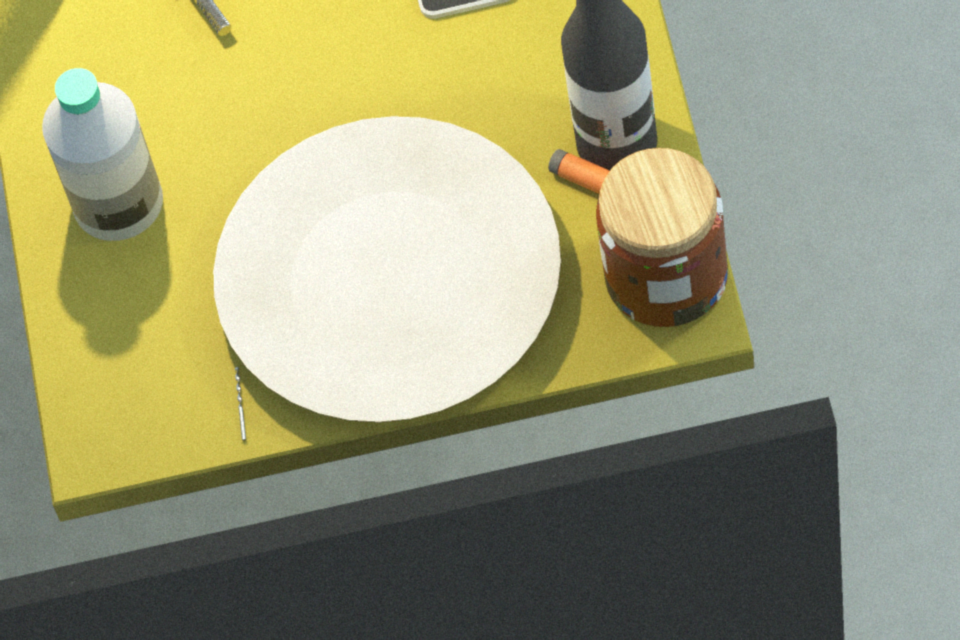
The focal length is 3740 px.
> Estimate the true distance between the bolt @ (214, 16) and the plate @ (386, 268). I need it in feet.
0.8 feet
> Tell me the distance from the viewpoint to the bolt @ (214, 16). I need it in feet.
9.2 feet
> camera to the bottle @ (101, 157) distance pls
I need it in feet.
8.7 feet
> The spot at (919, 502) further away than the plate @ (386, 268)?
yes
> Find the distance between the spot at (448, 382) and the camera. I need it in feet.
8.7 feet
